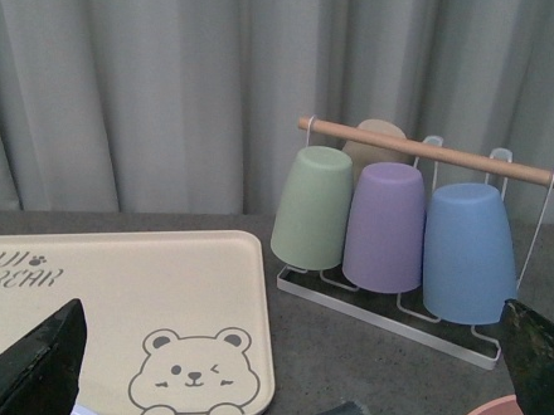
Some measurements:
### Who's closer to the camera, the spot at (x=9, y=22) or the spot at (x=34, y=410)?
spot at (x=34, y=410)

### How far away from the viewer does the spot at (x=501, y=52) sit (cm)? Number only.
60.7

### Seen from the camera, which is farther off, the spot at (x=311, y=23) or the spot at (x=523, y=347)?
spot at (x=311, y=23)

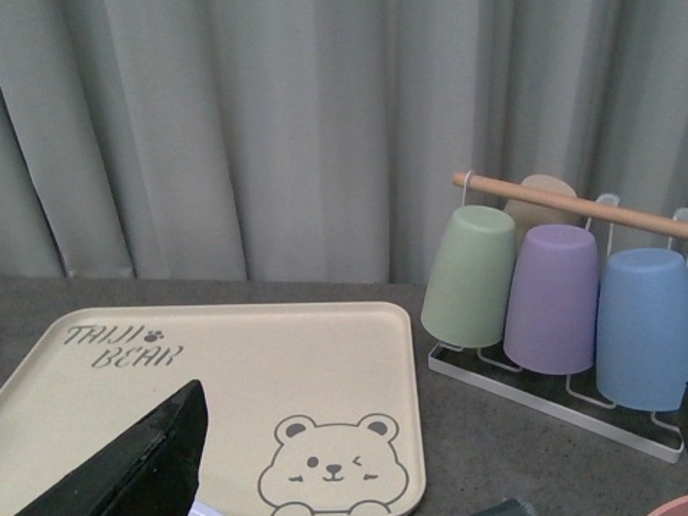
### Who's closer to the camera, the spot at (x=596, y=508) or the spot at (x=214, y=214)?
spot at (x=596, y=508)

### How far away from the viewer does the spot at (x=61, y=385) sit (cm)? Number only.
56.9

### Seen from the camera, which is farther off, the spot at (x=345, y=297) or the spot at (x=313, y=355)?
spot at (x=345, y=297)

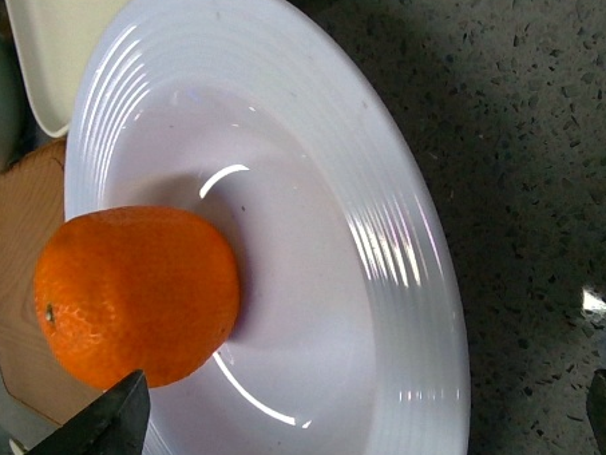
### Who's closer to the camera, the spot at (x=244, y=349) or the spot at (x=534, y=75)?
spot at (x=534, y=75)

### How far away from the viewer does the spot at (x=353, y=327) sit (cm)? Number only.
17.2

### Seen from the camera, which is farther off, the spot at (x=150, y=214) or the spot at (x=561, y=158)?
spot at (x=150, y=214)

